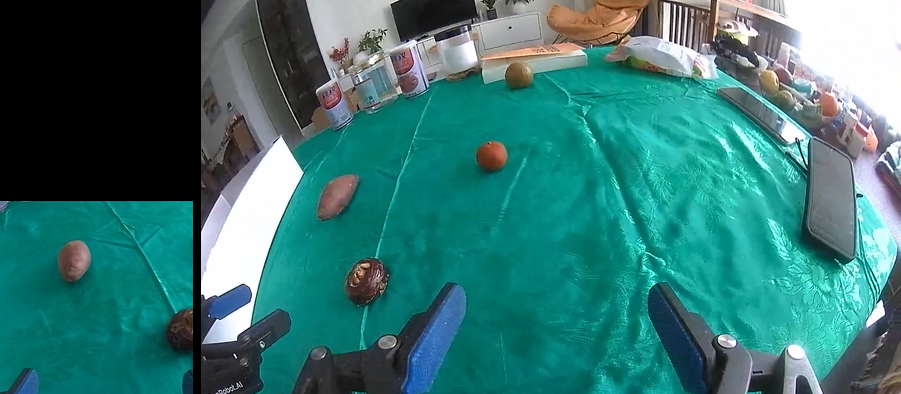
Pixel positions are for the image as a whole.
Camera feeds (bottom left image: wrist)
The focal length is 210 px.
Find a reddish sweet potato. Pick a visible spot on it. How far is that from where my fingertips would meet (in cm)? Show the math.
Where the fingertips would meet: pixel (108, 369), depth ≈ 13.1 cm
Reddish sweet potato: pixel (73, 261), depth ≈ 22.8 cm
Forward = object depth - fingertip depth = 22.8 - 13.1 = 9.7 cm
Right of the fingertips ≈ -3.9 cm
Down from the fingertips ≈ -9.5 cm
Distance = √(forward² + right² + down²) = √(9.7² + (-3.9)² + (-9.5)²) = 14.1 cm
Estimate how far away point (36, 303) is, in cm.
23.7
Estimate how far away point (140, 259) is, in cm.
26.8
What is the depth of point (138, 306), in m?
0.22
